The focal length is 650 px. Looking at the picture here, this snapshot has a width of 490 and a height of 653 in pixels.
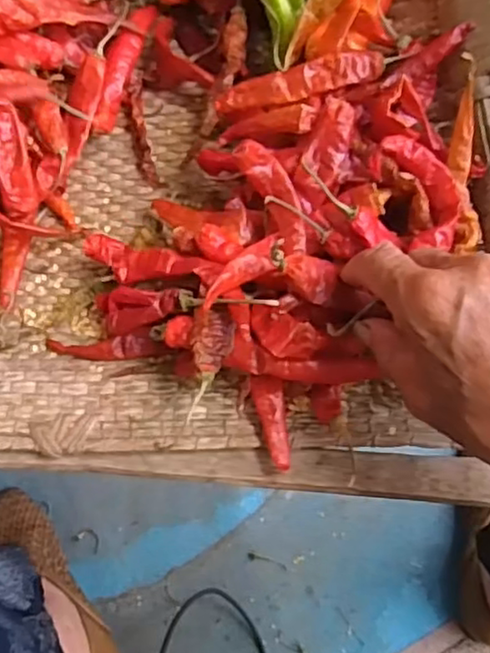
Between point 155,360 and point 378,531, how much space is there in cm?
46.5

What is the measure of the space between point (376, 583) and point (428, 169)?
51.7 centimetres

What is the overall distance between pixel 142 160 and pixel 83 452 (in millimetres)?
185

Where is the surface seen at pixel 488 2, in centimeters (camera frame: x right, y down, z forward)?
(13.0, -17.2, 36.4)

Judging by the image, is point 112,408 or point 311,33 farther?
point 311,33

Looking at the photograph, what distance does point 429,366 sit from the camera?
0.263 meters

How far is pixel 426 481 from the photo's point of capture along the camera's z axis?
33.2cm

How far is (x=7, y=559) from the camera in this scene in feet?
1.608

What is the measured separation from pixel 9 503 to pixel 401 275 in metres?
0.558

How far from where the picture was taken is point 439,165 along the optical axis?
34.2 centimetres

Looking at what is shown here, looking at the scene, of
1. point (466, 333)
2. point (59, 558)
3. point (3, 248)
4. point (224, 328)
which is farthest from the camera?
point (59, 558)

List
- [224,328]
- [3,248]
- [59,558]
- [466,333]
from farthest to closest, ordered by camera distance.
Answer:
[59,558], [3,248], [224,328], [466,333]

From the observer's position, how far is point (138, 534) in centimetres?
70.9

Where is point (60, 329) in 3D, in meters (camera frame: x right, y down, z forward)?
(-0.105, 0.003, 0.373)

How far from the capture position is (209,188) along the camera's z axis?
404 mm

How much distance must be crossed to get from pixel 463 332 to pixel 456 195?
0.371 ft

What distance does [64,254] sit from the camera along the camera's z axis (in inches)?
15.53

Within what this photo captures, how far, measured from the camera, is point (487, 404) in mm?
245

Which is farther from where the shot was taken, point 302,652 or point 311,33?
point 302,652

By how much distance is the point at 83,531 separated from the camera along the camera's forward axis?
27.71 inches

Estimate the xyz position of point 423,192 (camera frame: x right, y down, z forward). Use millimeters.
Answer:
(91, -68, 341)

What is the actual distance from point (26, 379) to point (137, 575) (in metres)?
0.423

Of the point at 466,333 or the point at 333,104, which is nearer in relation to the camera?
the point at 466,333
